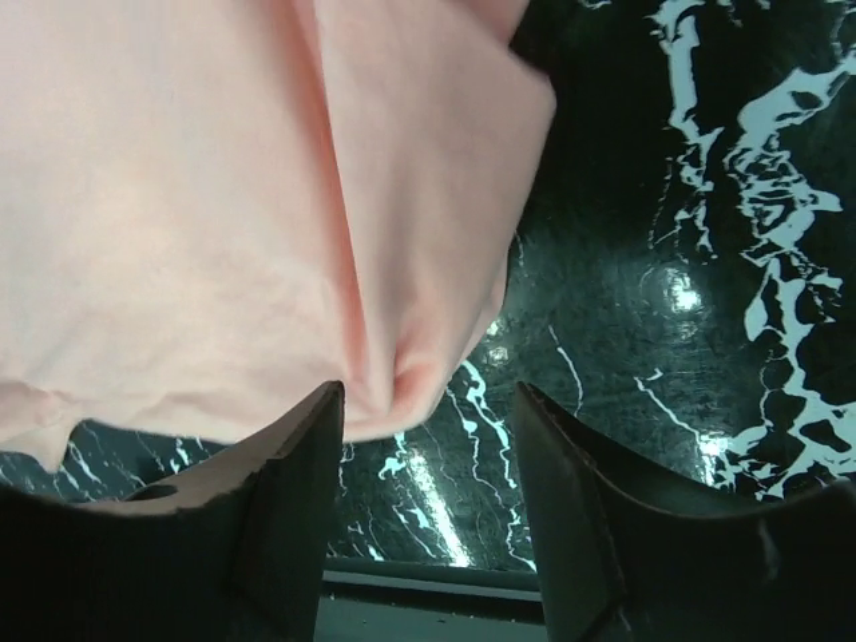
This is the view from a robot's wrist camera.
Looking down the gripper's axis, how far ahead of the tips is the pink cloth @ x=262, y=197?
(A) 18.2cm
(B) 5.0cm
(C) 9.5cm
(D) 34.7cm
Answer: (C)
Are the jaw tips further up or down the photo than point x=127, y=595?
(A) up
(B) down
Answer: (A)
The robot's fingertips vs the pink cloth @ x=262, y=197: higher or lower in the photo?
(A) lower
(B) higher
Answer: (A)
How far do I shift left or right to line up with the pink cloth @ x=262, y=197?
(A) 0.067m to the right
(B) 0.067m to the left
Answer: (B)
